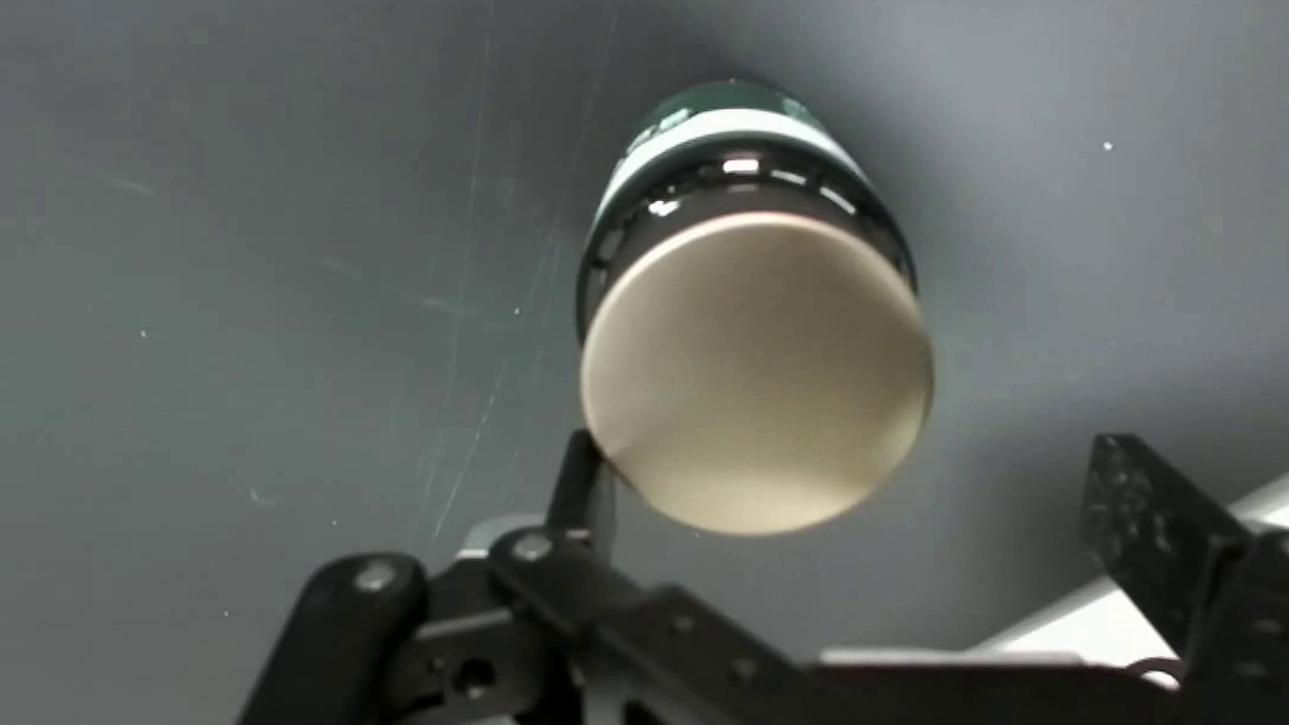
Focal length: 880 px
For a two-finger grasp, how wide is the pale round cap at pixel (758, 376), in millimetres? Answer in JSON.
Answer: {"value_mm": 55}
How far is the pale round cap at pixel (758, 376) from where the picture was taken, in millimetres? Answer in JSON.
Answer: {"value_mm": 140}
